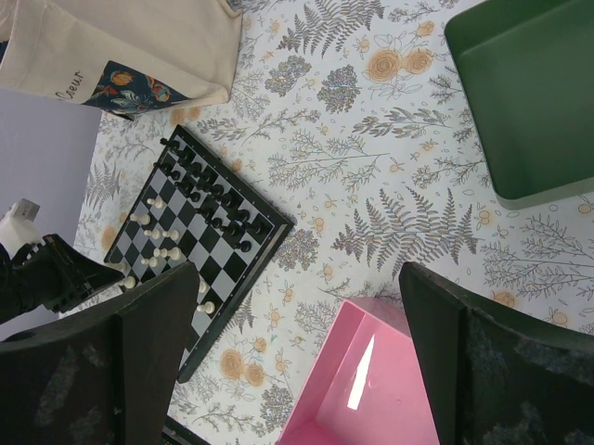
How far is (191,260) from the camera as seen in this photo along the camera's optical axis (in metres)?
0.527

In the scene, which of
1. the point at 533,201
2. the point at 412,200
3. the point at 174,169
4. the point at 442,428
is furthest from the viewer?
the point at 174,169

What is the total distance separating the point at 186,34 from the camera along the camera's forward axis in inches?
19.00

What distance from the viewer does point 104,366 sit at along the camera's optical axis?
0.081 m

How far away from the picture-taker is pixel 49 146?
28.35 inches

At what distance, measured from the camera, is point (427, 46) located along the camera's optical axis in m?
0.401

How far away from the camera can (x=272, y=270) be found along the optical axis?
1.545ft

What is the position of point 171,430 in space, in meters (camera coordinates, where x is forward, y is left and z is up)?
(0.532, 0.191, -0.302)

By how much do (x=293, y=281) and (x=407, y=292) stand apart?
1.043 ft

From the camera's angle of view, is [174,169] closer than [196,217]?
No

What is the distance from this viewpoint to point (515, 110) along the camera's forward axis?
0.346 meters

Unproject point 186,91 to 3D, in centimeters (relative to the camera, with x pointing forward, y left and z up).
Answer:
(53.5, 16.9, 20.0)

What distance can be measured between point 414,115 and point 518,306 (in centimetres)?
22.0

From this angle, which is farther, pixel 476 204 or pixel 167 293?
pixel 476 204

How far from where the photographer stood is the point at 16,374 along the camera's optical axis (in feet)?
0.185

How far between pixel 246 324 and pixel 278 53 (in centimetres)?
37.9

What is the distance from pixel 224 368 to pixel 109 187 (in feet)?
1.389
